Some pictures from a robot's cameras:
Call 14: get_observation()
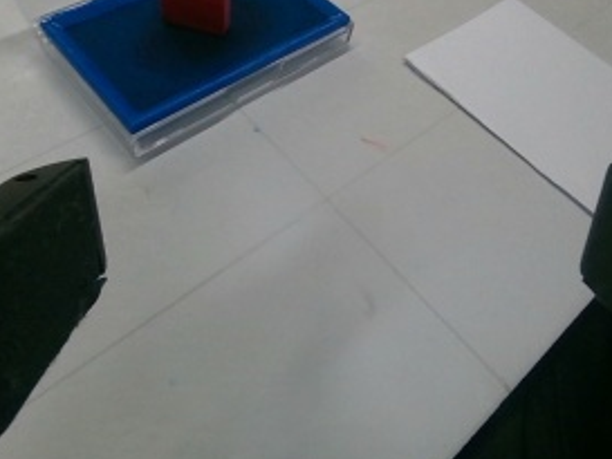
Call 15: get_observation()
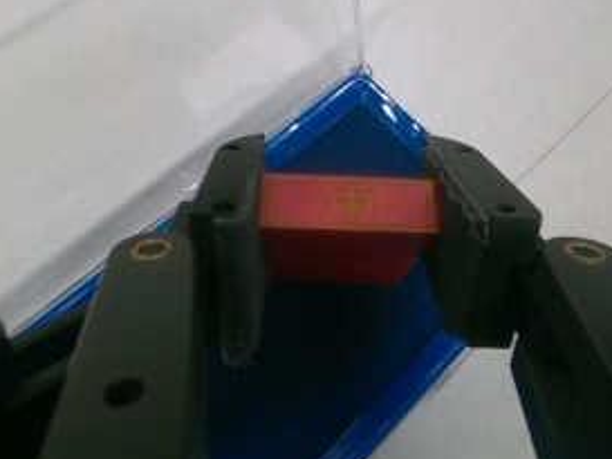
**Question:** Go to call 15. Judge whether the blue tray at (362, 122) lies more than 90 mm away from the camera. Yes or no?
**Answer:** yes

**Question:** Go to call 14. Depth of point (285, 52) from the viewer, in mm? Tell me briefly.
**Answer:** That's 242 mm.

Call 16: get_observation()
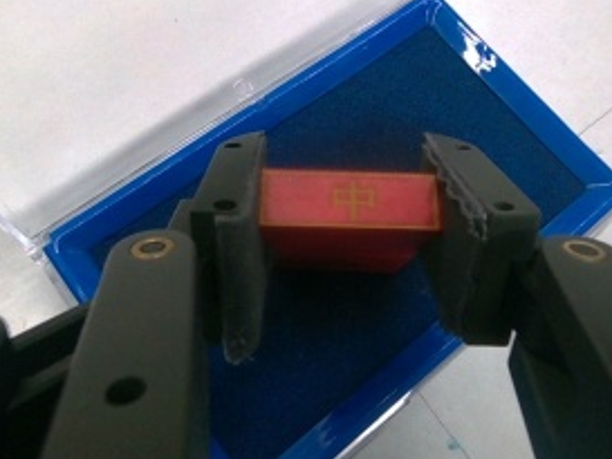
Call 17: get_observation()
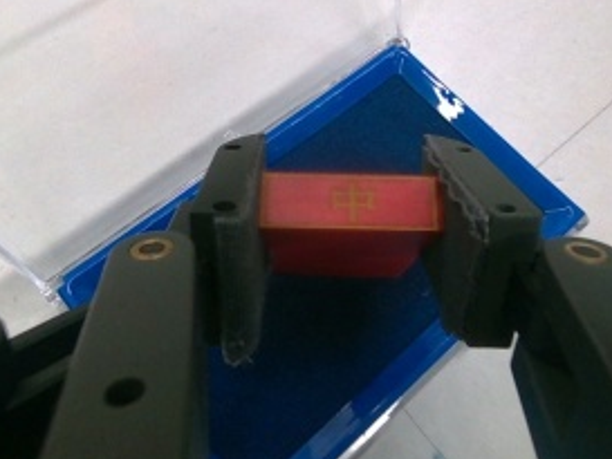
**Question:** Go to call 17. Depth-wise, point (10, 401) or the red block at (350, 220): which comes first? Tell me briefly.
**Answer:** Point (10, 401), I think.

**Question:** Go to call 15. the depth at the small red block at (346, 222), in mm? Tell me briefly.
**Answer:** The small red block at (346, 222) sits about 97 mm away.

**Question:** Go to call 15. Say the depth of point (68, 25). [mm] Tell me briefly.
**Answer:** 173 mm.

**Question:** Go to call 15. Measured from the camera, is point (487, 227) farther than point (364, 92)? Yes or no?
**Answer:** no

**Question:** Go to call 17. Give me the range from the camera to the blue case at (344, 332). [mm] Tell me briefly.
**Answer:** 133 mm from the camera.

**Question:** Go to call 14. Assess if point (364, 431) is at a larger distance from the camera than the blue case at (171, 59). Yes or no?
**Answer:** no

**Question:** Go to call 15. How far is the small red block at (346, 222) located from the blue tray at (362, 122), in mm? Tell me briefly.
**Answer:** Somewhere around 66 mm.

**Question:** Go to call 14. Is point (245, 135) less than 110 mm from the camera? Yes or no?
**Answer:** no

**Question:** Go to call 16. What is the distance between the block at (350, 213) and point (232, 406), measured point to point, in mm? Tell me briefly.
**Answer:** Roughly 53 mm in a straight line.

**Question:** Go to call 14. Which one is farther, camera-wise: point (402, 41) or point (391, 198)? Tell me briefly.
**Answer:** Looks like point (402, 41).

